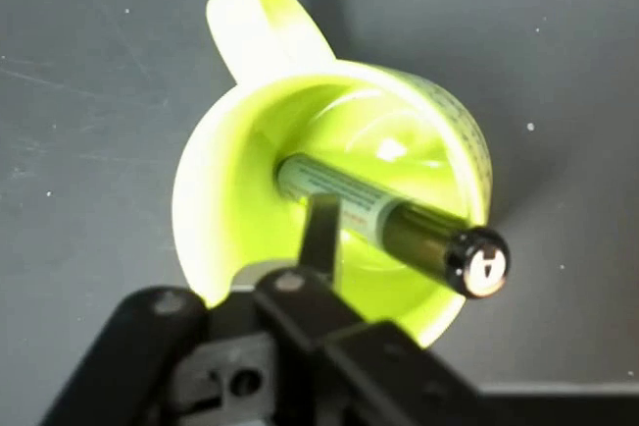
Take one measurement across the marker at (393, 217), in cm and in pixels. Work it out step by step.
True span: about 1.7 cm
Opposite edges: (379, 249), (403, 197)
Apparent span = sqrt((403 - 379)^2 + (249 - 197)^2) = 57 px
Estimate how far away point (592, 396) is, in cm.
9.6
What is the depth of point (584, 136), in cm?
27.1
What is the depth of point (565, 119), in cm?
27.2
